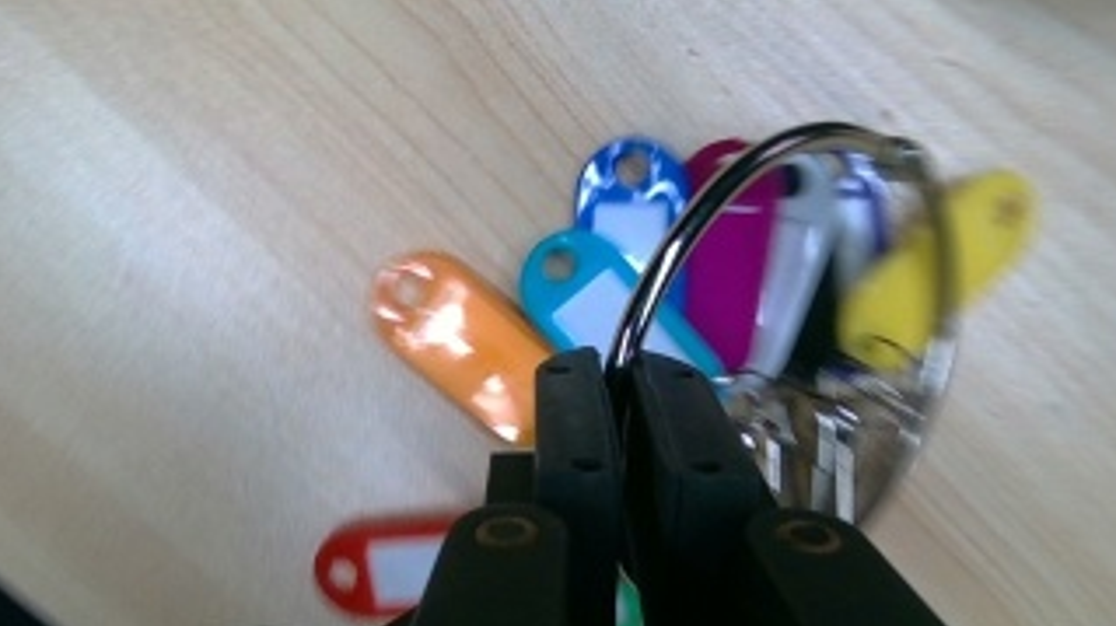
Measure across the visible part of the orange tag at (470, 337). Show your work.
Real size: about 2.2 cm
Endpoints: (432, 383), (504, 298)
Size in the image = sqrt((504 - 432)^2 + (383 - 298)^2) = 111 px
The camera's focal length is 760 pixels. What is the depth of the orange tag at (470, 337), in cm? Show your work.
Distance from the camera = focal length * real size / size in the image = 760 * 2.2 / 111 = 15.1 cm
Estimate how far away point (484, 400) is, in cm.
15.0
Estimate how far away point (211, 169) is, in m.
0.153
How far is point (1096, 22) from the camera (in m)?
0.152
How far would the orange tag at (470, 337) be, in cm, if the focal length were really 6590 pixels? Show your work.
Distance from the camera = focal length * real size / size in the image = 6590 * 2.2 / 111 = 130.6 cm
